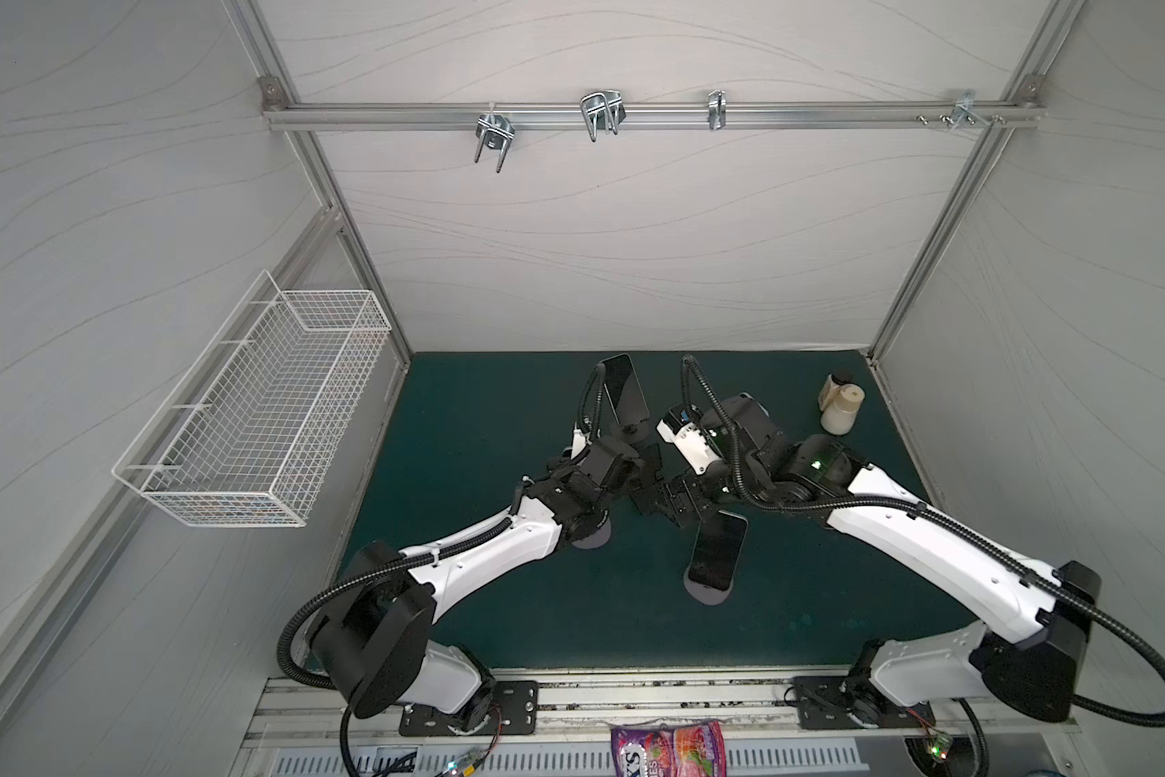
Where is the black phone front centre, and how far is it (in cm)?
(727, 533), 74.5 cm
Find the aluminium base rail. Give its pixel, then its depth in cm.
(746, 707), 76.8 cm
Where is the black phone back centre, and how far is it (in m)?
(619, 373), 1.022 m
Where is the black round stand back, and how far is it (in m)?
(625, 433), 1.093 m
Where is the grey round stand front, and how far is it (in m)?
(712, 596), 0.854 m
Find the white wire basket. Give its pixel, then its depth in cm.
(250, 429), 69.6 cm
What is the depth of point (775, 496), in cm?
51.5
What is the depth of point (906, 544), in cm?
46.1
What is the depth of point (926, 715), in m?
0.748
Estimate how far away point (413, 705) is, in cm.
74.8
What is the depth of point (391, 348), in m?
1.223
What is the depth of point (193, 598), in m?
0.645
